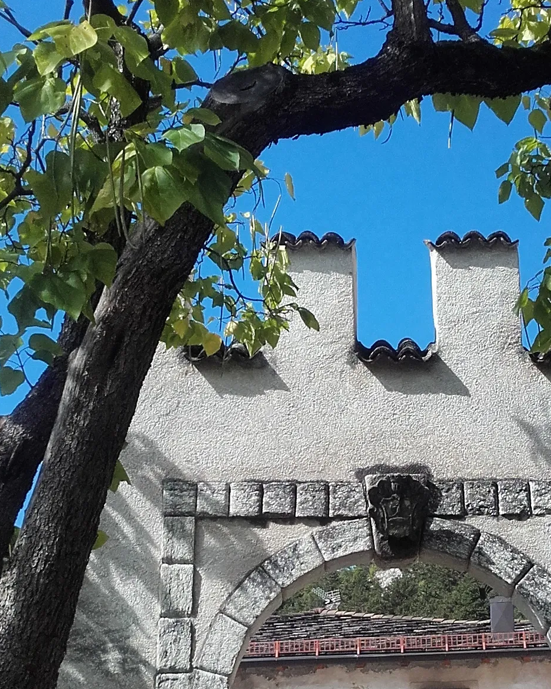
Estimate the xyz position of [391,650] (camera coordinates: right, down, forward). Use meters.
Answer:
(1.40, 3.69, 13.79)

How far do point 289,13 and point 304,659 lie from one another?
35.2ft

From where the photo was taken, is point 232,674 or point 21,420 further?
point 232,674

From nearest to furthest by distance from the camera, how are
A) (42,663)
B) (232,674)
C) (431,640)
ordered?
(42,663), (232,674), (431,640)

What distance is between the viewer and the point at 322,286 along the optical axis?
23.6ft

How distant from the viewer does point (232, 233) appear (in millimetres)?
5701

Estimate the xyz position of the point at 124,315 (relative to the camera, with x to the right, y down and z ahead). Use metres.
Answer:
(-0.42, -0.08, 3.32)

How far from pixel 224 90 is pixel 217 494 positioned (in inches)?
133

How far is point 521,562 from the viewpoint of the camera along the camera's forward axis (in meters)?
6.29

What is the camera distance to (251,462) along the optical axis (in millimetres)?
6709

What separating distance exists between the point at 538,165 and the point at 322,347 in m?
2.33

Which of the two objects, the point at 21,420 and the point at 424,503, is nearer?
the point at 21,420

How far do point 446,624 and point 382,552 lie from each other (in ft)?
27.6

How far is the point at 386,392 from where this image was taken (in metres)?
6.83

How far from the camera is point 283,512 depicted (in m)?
6.50

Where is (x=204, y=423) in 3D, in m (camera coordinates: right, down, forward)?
(-0.41, 0.46, 6.84)

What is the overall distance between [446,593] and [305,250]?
18.5 meters

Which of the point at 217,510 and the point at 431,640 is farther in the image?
the point at 431,640

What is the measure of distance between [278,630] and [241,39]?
12.0 m

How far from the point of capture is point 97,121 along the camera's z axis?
393cm

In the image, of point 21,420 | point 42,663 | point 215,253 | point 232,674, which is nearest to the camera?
point 42,663

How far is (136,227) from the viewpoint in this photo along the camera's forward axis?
11.2 ft

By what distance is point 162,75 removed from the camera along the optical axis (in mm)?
3251
